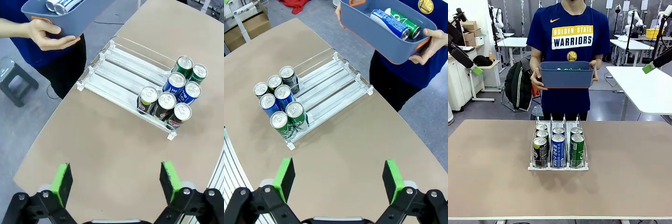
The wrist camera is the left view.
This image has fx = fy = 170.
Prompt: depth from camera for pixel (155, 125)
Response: 54.2 cm.

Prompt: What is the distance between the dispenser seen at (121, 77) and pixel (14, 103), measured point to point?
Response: 133.0 cm.

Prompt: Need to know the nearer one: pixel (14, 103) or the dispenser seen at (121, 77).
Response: The dispenser seen at (121, 77).

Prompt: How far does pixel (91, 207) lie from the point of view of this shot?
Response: 46.6 cm.

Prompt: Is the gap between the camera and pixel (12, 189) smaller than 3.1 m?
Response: Yes.

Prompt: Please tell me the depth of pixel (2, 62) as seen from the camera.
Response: 125.3 cm.

